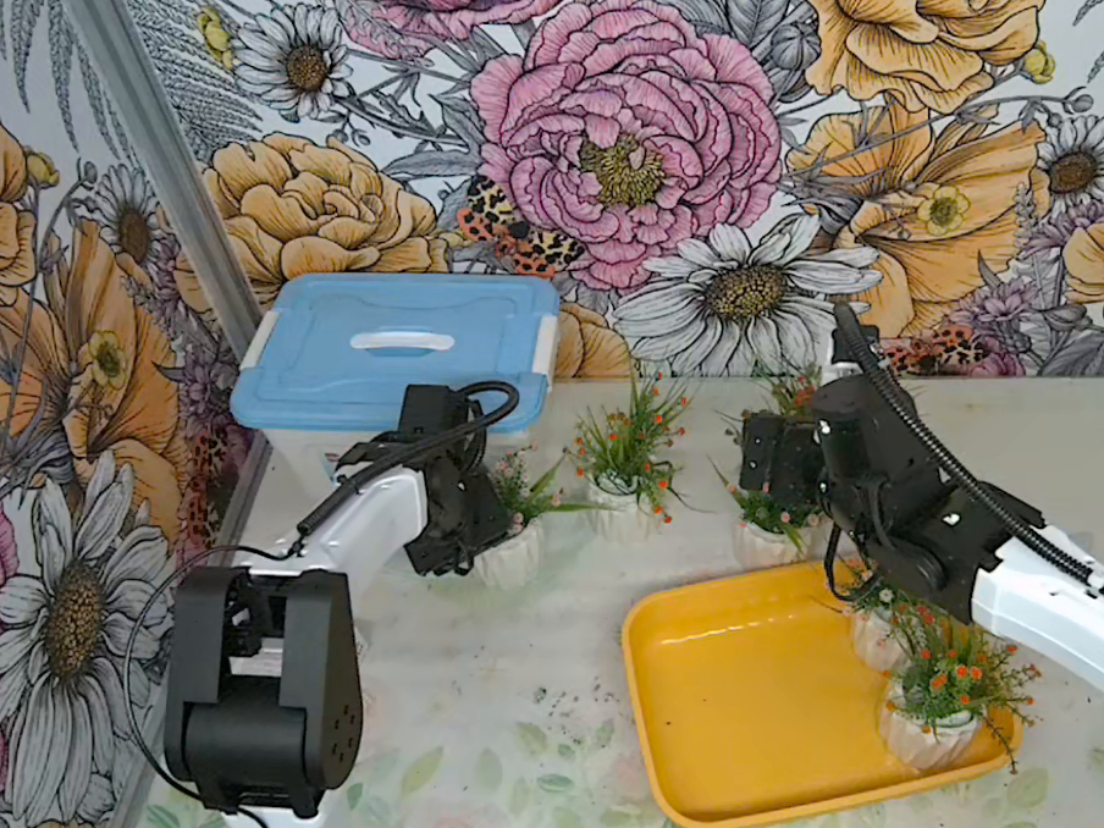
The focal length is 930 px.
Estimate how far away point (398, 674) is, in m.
0.975
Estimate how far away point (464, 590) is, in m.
1.032
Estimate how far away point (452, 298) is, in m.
1.090
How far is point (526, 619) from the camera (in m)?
1.020
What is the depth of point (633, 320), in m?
1.208
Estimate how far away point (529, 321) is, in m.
1.068
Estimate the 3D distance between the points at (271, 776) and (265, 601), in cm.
10.0
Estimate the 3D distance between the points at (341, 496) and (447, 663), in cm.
39.7
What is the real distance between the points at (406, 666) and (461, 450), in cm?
28.6
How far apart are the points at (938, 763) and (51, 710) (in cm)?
81.6
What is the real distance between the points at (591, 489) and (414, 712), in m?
0.299
